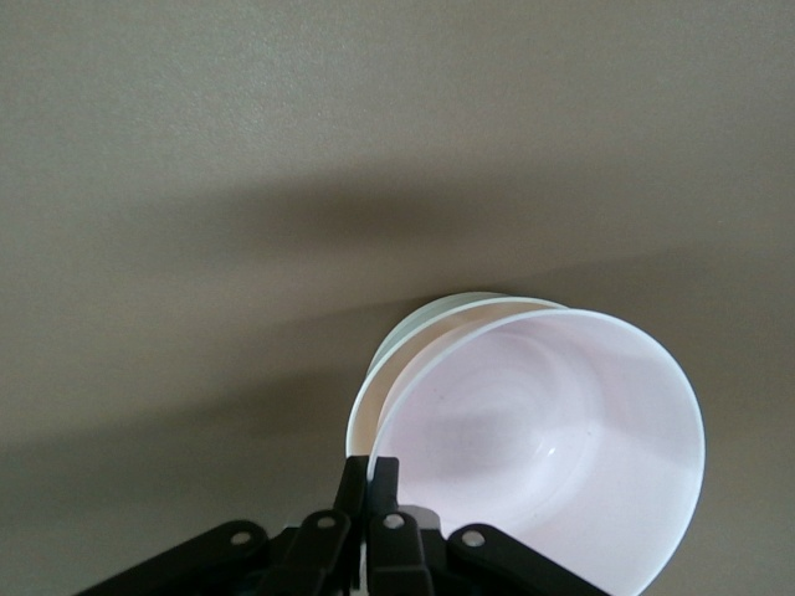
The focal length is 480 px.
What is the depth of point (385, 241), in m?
0.198
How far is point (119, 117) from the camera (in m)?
0.166
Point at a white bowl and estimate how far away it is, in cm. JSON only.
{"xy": [548, 427], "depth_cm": 21.4}
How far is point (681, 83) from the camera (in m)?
0.195
